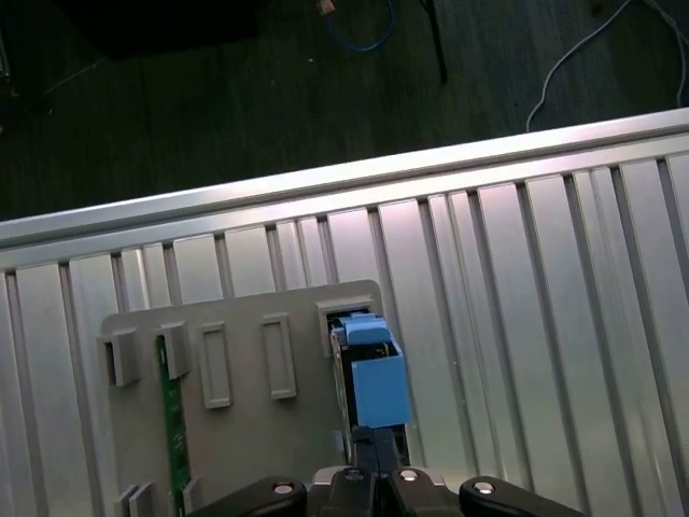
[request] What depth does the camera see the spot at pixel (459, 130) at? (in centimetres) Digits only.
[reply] 117.7
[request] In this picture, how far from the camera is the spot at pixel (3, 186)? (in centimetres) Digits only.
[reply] 111.3
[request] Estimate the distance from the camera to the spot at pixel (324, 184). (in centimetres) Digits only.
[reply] 32.9
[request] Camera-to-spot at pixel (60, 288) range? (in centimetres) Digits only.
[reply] 31.6
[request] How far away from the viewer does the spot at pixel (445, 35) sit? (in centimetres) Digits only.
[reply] 120.4
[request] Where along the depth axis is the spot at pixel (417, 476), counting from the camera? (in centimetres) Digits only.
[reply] 11.4
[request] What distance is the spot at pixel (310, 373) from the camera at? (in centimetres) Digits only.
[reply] 31.1
